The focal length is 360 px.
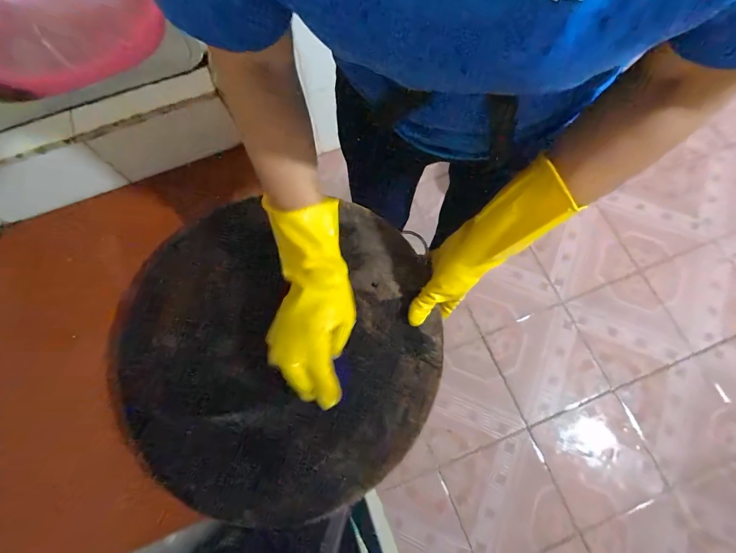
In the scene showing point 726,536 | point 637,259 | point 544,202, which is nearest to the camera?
point 544,202

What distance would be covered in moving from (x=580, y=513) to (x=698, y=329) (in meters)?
0.707

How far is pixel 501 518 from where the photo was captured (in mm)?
1053

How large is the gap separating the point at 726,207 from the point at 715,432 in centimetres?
83.9

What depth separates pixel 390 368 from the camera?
471 millimetres

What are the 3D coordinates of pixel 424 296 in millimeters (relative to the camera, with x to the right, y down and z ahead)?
(73, 25, 464)

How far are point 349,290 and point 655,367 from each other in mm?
1237

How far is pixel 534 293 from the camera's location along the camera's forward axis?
1241 millimetres

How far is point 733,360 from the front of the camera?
3.808ft

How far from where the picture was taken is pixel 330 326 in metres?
0.411

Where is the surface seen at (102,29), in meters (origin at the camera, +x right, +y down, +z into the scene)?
(-0.450, -0.419, 0.615)

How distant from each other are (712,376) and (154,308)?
61.02 inches

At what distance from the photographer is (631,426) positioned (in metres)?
1.126

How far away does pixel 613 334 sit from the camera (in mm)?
1221

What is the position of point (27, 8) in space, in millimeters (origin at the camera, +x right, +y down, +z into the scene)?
(-574, -451, 611)

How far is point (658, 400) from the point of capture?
113.1 cm

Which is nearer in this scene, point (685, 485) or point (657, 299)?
point (685, 485)

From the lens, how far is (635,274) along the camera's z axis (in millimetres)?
1277

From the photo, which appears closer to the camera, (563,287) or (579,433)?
(579,433)

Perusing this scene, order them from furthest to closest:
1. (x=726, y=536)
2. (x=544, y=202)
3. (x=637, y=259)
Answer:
(x=637, y=259) → (x=726, y=536) → (x=544, y=202)

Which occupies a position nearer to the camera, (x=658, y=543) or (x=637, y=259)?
(x=658, y=543)

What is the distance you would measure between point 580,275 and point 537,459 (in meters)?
0.628

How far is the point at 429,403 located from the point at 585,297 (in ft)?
3.472
